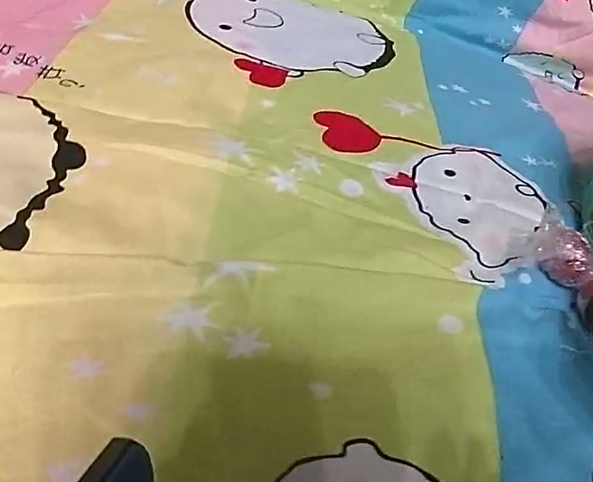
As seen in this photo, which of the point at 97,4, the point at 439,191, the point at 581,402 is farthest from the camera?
the point at 97,4

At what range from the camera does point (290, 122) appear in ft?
0.972

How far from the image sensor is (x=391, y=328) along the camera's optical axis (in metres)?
0.210

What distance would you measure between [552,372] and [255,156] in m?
0.178

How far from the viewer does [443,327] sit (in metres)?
0.217

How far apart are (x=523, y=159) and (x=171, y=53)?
0.248 metres

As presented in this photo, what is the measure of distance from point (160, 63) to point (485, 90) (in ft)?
0.860

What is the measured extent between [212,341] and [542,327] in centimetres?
15.6

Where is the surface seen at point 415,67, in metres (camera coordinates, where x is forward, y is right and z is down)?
(0.398, 0.090, -0.139)

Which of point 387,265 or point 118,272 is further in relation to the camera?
point 387,265

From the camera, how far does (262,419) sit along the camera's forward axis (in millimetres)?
170

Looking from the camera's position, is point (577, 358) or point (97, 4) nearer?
point (577, 358)

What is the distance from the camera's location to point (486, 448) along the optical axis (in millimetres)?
180

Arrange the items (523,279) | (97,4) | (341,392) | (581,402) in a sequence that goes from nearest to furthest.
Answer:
(341,392) < (581,402) < (523,279) < (97,4)

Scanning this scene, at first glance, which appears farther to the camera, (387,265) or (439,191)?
(439,191)

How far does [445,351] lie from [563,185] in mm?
197

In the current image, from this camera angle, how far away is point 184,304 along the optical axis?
0.193 meters

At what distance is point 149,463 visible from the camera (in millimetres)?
106

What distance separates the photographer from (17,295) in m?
0.177

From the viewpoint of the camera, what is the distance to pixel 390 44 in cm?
41.5

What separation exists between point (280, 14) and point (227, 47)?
3.44 inches

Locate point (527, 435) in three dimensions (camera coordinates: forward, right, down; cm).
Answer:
(18.8, 9.2, 7.8)

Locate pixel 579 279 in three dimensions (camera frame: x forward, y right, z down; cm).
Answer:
(24.6, 14.6, 1.8)
